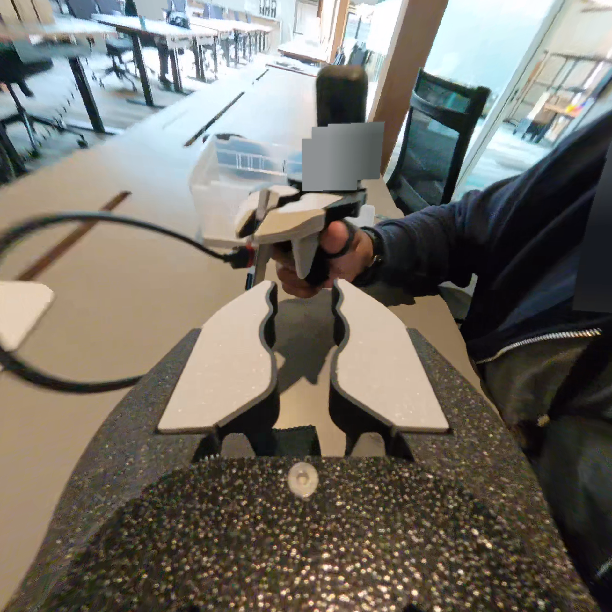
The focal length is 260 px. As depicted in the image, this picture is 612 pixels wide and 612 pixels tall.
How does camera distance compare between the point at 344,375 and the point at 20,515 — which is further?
the point at 20,515

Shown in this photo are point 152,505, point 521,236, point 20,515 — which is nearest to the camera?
point 152,505

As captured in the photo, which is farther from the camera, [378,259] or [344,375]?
[378,259]

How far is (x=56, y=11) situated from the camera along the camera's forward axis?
3819mm

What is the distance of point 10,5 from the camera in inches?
62.20

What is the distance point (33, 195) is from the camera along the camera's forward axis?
1.414 feet

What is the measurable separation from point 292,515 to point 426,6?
185.1cm

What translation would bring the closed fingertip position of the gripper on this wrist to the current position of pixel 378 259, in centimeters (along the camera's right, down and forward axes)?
(8.9, -4.5, 16.7)

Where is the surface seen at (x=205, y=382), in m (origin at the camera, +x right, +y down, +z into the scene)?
(-0.029, 0.022, 0.073)

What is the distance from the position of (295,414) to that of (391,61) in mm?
1743

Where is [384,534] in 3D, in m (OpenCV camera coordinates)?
(0.013, 0.038, 0.042)

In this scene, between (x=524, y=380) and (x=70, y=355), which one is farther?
(x=524, y=380)

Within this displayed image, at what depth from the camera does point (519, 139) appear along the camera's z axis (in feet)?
13.76

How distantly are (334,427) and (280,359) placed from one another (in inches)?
3.72

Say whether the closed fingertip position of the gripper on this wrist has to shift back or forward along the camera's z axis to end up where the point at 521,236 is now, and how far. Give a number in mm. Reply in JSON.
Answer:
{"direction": "forward", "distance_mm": 172}

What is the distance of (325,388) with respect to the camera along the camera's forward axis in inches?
11.38

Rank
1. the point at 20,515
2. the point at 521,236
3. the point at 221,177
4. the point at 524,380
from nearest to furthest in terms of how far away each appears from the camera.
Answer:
the point at 20,515
the point at 524,380
the point at 521,236
the point at 221,177

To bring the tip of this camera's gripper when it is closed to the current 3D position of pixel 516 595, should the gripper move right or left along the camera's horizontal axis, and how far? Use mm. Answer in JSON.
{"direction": "right", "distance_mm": 31}

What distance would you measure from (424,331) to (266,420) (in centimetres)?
35.6

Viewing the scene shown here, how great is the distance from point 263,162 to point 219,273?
29.0cm

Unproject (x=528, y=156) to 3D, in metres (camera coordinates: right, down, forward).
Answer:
(3.316, -2.227, 3.829)

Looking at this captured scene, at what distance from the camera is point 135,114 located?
3.03 m

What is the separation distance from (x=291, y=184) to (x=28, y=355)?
1.013 ft

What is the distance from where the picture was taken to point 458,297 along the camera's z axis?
501mm

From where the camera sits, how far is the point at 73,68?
211.2 centimetres

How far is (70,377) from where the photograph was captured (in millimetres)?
248

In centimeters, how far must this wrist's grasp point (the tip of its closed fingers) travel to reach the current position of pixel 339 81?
17.8
